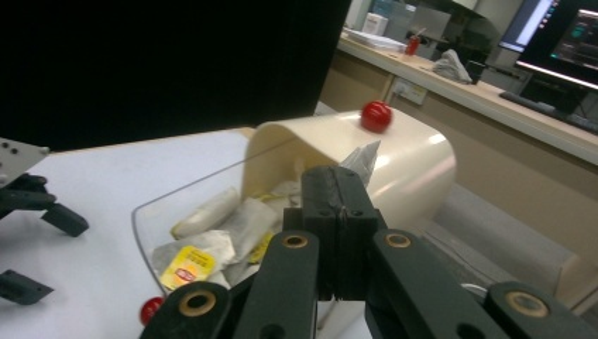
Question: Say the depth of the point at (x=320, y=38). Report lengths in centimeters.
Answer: 120.4 cm

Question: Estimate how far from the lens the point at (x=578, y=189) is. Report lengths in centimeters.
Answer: 117.3 cm

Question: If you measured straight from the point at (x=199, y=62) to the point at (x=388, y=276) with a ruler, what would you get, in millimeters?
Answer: 970 mm

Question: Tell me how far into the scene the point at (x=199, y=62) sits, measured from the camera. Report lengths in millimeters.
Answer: 914 mm

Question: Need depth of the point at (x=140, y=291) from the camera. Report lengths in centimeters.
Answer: 30.6 cm

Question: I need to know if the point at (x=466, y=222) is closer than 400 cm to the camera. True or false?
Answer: true

